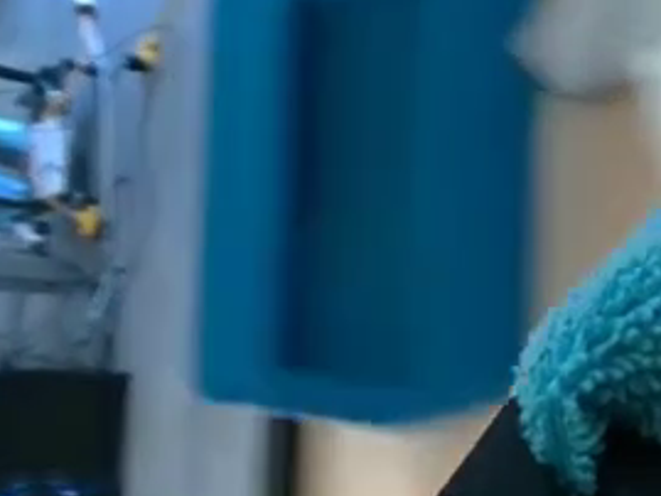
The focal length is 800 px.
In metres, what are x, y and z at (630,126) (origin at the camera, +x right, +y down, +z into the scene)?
(0.119, -0.049, 0.305)

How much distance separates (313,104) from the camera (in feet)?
1.603

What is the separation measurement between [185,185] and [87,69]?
1.067 m

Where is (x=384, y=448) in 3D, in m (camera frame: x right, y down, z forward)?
(0.028, 0.104, 0.410)

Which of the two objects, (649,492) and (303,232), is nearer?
(649,492)

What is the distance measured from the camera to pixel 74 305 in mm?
3353

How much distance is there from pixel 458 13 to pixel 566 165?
76mm

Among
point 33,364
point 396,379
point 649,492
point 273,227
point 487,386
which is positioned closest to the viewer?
point 649,492

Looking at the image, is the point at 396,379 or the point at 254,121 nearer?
the point at 396,379

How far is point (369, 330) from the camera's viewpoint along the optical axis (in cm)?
42.9

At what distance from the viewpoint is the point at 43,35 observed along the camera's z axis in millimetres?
4037

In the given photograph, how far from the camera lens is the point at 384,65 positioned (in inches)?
17.32

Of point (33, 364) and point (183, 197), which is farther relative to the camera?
point (33, 364)

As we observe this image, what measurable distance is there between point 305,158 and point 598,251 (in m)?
0.217

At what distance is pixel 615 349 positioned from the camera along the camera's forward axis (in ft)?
0.260

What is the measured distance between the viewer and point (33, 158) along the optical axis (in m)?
3.643

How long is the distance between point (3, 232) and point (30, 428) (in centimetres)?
105.7

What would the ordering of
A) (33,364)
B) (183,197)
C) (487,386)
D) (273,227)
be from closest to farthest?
(487,386) → (273,227) → (183,197) → (33,364)

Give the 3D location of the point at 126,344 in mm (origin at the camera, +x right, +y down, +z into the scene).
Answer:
(-712, 357, 3051)

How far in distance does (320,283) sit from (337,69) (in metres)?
0.124

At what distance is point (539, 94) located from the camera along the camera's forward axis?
0.347 metres

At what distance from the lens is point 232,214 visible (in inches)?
18.00

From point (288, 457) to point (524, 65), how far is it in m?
0.267
